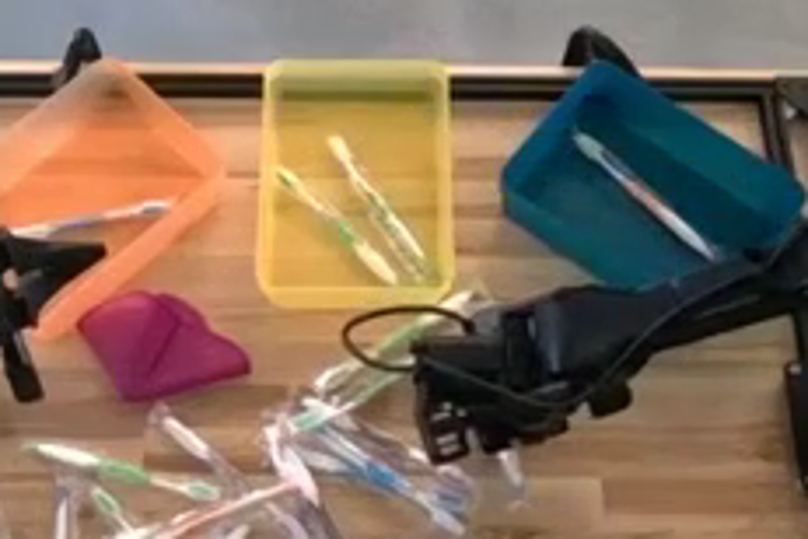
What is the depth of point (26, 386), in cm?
83.2
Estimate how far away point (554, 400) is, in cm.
81.0
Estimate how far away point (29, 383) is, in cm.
83.3
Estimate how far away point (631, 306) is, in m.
0.778
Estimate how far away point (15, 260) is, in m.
0.807
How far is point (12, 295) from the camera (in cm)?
83.2
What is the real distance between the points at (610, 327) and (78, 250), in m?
0.395
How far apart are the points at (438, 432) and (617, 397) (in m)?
0.162
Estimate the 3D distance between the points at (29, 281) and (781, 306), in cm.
53.4
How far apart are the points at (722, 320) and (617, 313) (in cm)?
7.6
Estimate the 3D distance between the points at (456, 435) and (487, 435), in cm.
3.3
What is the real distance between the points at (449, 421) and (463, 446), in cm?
2.4
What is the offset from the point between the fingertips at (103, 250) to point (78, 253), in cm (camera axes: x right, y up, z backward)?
-1.5, -0.3, 1.6
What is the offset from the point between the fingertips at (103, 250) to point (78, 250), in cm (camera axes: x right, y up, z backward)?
-1.5, 0.0, 1.6
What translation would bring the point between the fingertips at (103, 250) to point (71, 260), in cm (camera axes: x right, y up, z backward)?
-2.0, -0.8, 1.8
